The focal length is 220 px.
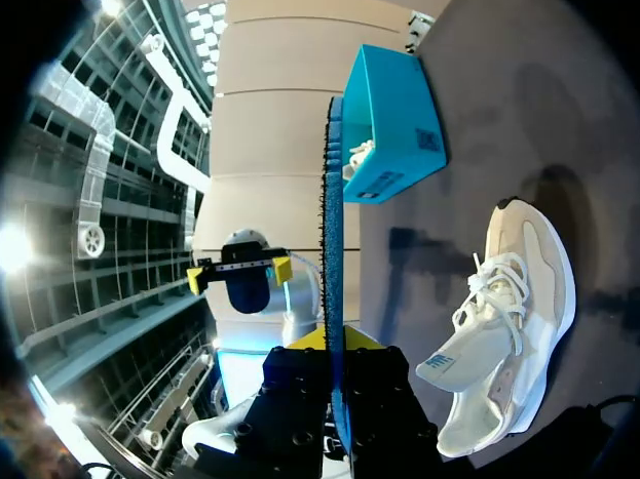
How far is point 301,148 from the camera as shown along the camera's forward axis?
1.787 metres

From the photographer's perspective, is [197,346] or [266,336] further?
[197,346]

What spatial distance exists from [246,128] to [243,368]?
2.180 metres

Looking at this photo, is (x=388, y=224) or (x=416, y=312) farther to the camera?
(x=388, y=224)

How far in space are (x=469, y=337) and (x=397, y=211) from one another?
0.446m

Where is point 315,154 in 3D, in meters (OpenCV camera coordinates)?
(-0.045, -0.756, 1.816)

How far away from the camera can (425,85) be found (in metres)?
0.325

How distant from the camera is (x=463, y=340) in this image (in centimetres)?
13.2

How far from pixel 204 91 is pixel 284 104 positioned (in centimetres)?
538.1

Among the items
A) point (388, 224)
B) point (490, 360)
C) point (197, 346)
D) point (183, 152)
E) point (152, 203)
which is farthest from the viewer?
point (197, 346)

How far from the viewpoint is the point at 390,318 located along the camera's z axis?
0.566 m

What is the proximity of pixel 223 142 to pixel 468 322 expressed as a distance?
207.3cm

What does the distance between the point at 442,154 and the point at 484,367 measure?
33.8 cm

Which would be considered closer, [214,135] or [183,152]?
[214,135]

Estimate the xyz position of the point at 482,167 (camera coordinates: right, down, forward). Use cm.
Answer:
(23.1, -10.7, 23.5)

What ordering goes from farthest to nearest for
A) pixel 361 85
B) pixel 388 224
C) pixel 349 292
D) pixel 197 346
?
pixel 197 346 → pixel 349 292 → pixel 388 224 → pixel 361 85

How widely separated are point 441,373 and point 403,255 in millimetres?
414

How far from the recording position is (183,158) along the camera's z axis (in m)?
5.236

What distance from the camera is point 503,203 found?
0.523 ft

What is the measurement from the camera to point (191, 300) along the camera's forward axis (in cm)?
603.5

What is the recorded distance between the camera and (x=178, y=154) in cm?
498.6

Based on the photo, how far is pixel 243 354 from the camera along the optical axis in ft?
5.562

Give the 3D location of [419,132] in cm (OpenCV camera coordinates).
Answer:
(16.7, -18.7, 31.2)
